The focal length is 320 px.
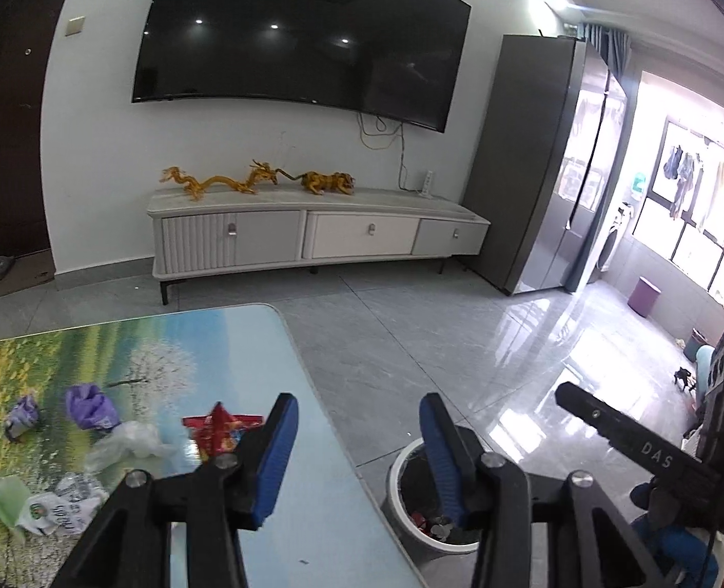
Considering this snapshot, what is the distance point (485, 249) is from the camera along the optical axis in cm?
194.8

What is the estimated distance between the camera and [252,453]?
78 mm

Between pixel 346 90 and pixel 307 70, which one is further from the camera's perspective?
pixel 346 90

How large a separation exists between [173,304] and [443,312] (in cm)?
123.9

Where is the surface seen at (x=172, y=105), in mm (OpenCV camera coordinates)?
(-775, -801, 960)

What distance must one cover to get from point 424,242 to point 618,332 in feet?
5.841

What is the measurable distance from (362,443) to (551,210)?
63.98 inches

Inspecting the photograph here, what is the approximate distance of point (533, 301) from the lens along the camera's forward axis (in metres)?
1.904

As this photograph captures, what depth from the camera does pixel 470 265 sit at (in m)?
2.071

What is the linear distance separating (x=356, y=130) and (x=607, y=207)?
2.017 meters

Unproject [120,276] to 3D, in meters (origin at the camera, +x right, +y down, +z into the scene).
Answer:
(-1.167, -0.110, 1.200)

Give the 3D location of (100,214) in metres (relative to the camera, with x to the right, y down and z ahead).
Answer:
(-1.163, -0.385, 1.015)

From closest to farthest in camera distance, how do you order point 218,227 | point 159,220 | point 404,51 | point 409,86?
1. point 159,220
2. point 218,227
3. point 404,51
4. point 409,86

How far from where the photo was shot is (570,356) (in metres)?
1.432

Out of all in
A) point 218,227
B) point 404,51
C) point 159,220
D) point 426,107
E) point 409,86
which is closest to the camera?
point 159,220

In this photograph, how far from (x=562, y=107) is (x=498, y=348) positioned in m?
1.405

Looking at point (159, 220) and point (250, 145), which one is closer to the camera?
point (159, 220)

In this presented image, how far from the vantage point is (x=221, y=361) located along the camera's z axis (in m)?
0.360

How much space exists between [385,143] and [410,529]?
5.479ft

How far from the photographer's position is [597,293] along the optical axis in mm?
2516

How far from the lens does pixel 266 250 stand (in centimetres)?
125.6

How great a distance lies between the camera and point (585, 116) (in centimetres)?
127.6

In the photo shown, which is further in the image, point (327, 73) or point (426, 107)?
point (426, 107)
